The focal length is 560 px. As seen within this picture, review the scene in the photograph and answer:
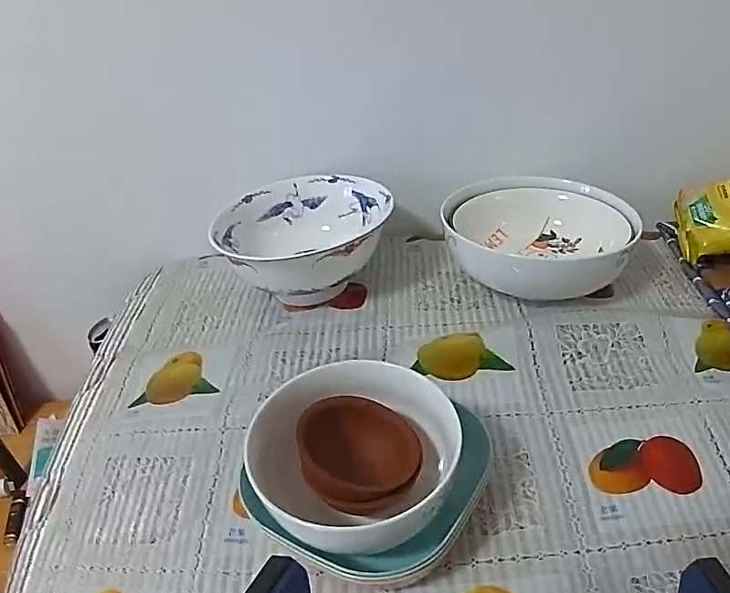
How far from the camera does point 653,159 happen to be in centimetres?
59.3

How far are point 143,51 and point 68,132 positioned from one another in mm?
133

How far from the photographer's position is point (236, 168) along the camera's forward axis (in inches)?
24.57

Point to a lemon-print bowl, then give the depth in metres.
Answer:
(550, 225), 0.591 metres

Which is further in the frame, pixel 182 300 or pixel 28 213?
pixel 28 213

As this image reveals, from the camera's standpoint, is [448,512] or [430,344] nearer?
[448,512]

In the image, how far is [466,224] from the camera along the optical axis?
568 millimetres

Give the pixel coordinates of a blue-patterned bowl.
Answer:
[303, 238]

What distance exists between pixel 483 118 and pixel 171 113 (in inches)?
13.58

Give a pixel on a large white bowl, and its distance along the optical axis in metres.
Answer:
(541, 275), 0.459 metres

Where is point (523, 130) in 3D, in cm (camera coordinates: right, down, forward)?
(16.5, -19.0, 59.2)

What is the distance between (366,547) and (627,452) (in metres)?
0.20

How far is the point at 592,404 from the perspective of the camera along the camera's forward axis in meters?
0.39

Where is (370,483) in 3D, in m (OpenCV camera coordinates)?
(0.001, 0.105, 0.306)

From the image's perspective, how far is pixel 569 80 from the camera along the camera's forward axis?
0.56 metres

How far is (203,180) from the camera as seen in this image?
63.1cm

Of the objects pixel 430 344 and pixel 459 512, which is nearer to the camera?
pixel 459 512

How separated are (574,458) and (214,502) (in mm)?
253

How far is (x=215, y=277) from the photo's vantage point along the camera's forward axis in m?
0.62

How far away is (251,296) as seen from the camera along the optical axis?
1.897ft
